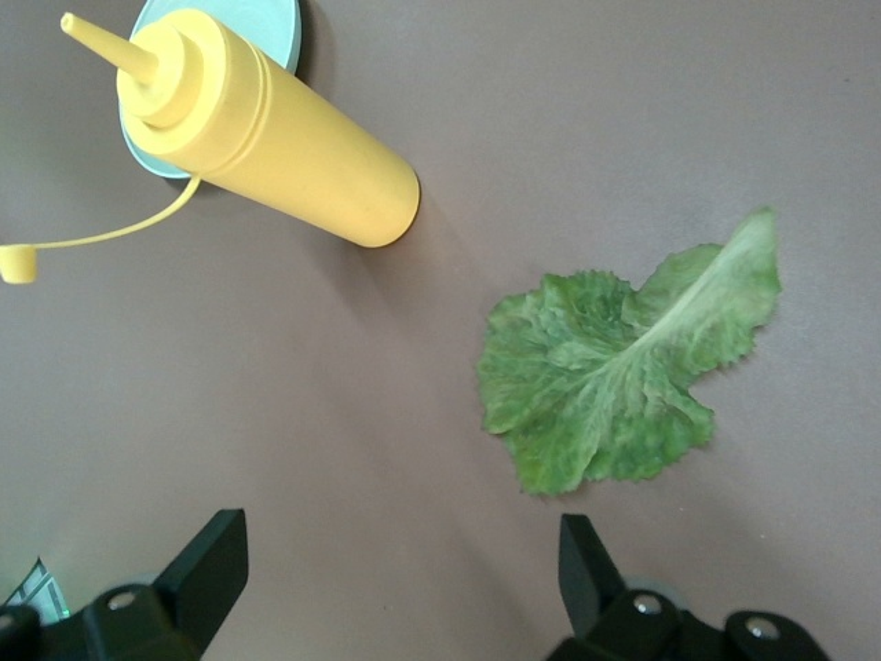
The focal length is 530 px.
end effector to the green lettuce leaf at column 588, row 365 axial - 116 millimeters
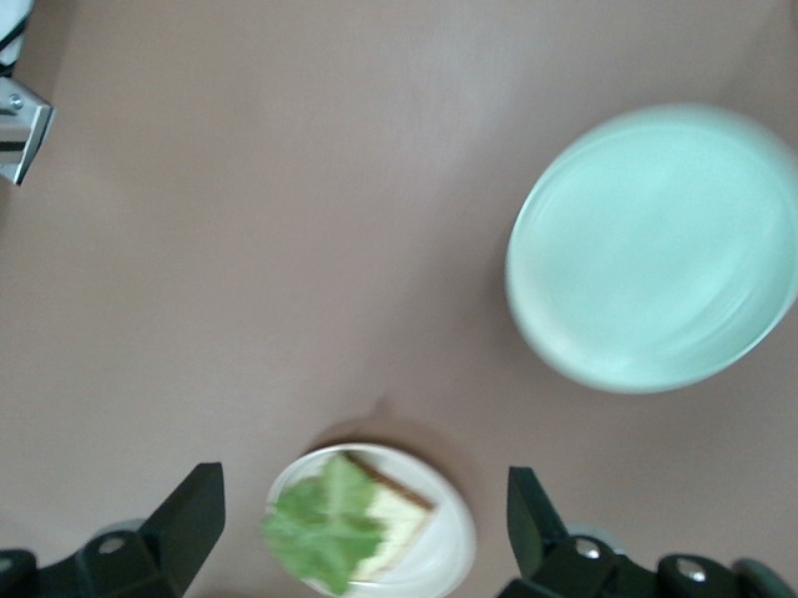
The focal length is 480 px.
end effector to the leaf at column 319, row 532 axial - 274 millimeters
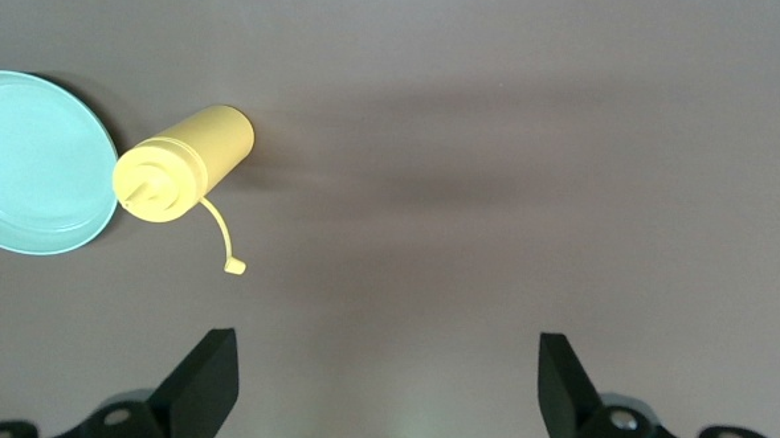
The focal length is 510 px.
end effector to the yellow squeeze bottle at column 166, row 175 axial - 215 millimeters
